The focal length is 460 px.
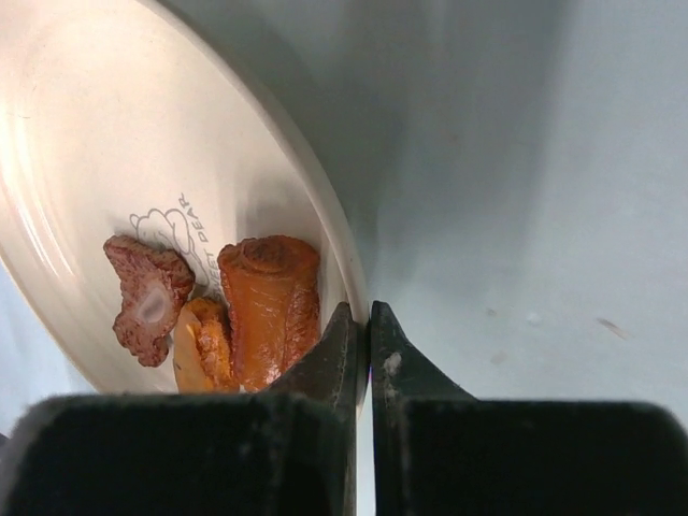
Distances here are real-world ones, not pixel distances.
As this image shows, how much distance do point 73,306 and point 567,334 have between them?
0.223 metres

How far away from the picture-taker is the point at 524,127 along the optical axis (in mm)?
127

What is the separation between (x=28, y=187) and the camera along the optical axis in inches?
8.11

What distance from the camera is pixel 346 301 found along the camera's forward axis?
0.136 meters

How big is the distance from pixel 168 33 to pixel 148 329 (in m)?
0.125

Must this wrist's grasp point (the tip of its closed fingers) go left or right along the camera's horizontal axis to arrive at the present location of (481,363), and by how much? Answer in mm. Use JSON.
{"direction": "right", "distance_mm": 41}

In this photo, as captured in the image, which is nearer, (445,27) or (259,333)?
(445,27)

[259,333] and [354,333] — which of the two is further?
[259,333]

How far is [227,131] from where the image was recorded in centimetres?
14.6

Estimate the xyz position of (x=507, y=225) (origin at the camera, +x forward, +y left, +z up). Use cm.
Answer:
(13.8, -5.0, 1.0)

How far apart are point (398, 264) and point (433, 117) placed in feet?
0.167

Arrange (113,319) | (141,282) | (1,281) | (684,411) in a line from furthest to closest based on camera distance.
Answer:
1. (1,281)
2. (113,319)
3. (141,282)
4. (684,411)

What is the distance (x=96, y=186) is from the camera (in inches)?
7.60

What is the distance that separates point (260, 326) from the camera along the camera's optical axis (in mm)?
153

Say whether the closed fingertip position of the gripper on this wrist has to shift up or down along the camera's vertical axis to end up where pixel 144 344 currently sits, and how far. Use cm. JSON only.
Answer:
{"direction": "down", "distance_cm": 2.2}

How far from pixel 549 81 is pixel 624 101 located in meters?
0.019

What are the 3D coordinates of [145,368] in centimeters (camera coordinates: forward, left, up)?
(22.8, 9.6, -5.4)

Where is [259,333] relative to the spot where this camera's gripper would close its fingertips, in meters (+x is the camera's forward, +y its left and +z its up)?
(0.005, 0.035, -0.007)

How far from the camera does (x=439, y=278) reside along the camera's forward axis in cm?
15.5

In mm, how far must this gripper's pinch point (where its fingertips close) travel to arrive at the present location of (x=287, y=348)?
30

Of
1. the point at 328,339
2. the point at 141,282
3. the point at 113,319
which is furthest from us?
the point at 113,319

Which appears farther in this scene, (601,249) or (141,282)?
(141,282)

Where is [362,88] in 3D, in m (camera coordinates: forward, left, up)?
(0.144, -0.006, 0.053)

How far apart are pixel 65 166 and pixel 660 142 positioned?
0.693ft

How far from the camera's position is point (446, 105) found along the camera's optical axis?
13.4 cm

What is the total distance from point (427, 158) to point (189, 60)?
3.00 inches

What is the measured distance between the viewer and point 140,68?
0.494 feet
